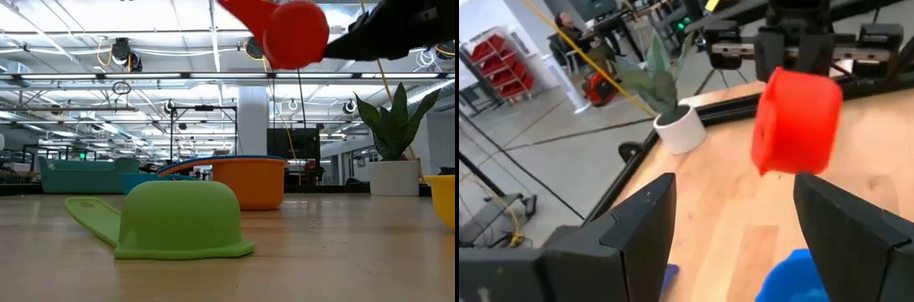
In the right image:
- Could a parallel gripper set to 0.07 metres close around the red cup at (798,119)?
- yes
